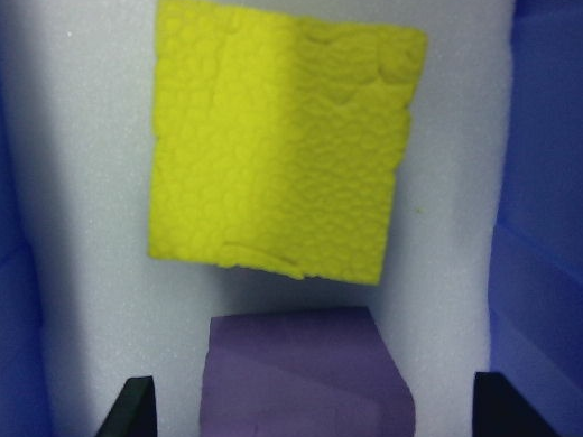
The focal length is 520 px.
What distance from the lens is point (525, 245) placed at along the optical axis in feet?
0.57

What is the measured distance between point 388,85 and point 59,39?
0.11 metres

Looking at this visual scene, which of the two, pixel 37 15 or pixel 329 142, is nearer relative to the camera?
pixel 329 142

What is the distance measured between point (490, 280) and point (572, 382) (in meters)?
0.05

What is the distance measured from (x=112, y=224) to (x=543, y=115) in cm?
14.5

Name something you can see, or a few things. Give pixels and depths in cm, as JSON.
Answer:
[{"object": "yellow block", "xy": [285, 155], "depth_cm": 11.7}, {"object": "purple block", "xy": [302, 375], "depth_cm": 15.4}]

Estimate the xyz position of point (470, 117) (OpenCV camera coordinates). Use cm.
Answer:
(6.2, -3.5, 18.0)

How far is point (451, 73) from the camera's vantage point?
0.577 feet

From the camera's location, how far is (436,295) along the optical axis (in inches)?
7.77

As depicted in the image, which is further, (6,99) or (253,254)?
(6,99)

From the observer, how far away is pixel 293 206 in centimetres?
12.0

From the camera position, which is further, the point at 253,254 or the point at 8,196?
the point at 8,196

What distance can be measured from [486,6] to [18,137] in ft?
0.53

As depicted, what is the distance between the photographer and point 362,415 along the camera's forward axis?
141 millimetres

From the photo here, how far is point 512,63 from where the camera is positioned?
0.18m

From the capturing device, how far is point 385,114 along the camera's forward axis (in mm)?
115

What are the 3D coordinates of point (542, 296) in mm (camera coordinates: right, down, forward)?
(79, 24, 167)

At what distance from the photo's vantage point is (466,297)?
199 millimetres
